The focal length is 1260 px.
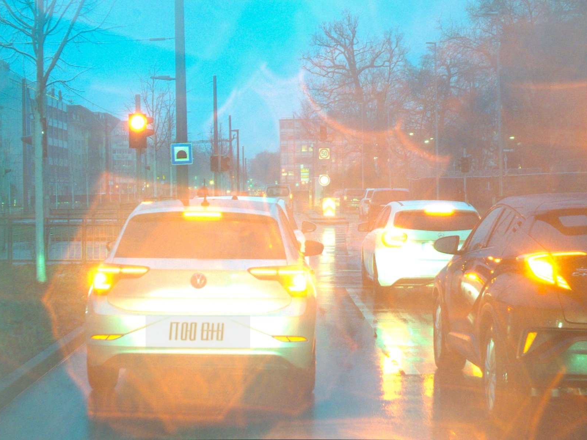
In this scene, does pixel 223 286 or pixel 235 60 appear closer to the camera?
pixel 223 286

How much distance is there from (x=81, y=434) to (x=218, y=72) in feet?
89.2

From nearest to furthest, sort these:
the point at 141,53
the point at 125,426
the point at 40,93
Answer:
the point at 125,426 → the point at 40,93 → the point at 141,53

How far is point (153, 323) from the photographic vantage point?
8.82 m

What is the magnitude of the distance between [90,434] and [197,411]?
757 mm

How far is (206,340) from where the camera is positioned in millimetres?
8771

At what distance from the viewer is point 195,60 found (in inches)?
1390

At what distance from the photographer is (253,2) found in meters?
35.2

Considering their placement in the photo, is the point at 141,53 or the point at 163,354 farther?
the point at 141,53

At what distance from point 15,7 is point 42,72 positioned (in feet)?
3.31

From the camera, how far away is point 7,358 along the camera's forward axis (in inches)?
407

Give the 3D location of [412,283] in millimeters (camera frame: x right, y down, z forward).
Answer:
(1654, 878, 17454)

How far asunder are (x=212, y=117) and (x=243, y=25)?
2.70 m

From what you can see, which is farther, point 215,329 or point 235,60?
point 235,60

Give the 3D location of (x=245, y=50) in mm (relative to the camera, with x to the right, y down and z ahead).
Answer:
(-1349, -4734, 35283)

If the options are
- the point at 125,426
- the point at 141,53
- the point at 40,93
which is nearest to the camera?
the point at 125,426

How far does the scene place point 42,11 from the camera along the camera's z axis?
1793 cm

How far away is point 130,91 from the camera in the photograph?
116 ft

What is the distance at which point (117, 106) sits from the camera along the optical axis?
3512cm

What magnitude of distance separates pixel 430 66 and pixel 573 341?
1019cm

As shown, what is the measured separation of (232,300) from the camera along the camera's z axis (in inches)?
348

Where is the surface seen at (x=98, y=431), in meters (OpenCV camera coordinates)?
(-1.33, 1.44, 8.59)

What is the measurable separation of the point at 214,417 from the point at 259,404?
33 cm
